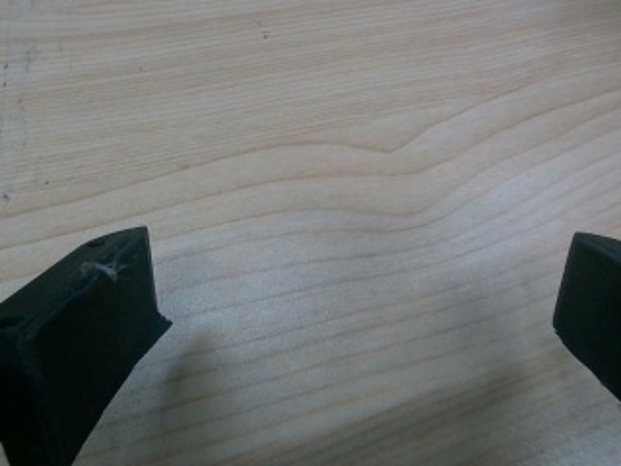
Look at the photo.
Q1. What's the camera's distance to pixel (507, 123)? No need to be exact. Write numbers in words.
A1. Fourteen centimetres

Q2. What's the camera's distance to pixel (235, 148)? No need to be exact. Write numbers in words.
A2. Fourteen centimetres

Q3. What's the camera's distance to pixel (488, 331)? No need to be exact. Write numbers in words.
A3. Eleven centimetres

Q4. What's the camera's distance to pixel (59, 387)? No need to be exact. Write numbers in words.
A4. Six centimetres

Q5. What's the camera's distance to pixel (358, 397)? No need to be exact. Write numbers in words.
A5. Ten centimetres

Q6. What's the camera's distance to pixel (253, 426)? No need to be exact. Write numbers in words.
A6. Ten centimetres

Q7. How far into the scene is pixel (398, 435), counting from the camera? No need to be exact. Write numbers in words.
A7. Ten centimetres

